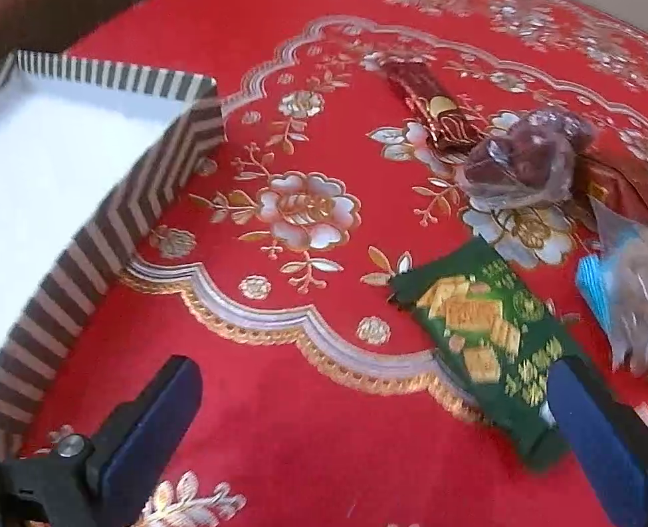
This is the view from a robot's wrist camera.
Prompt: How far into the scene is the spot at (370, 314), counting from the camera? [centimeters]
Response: 15.7 cm

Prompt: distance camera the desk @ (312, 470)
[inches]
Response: 4.9 in

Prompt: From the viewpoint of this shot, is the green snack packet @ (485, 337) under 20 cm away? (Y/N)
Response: Y

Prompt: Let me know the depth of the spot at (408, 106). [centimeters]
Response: 22.6 cm

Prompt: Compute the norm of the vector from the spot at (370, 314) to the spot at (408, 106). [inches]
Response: 5.3 in

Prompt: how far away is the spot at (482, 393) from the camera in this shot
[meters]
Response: 0.130 m

